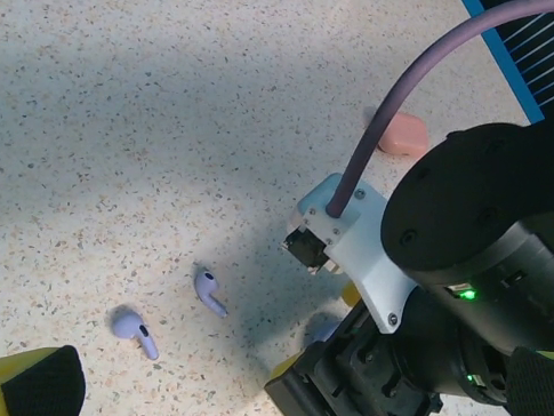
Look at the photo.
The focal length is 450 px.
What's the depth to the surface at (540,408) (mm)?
82
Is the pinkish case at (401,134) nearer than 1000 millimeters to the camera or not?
Yes
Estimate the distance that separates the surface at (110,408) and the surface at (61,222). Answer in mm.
112
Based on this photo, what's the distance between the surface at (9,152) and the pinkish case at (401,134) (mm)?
321
